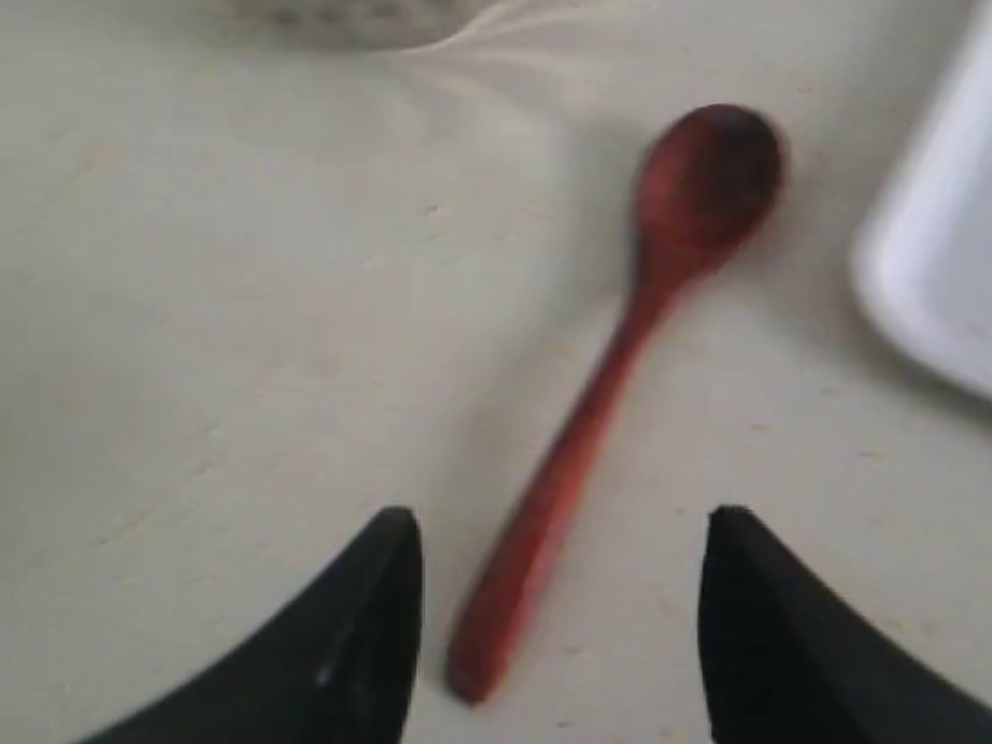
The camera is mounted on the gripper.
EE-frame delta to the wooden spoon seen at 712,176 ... 4.5 centimeters right, 2.5 centimeters up and 15.8 centimeters forward
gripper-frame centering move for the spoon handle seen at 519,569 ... 1.0 centimeters left and 5.2 centimeters down
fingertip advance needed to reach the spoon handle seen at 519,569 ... 7.4 centimeters
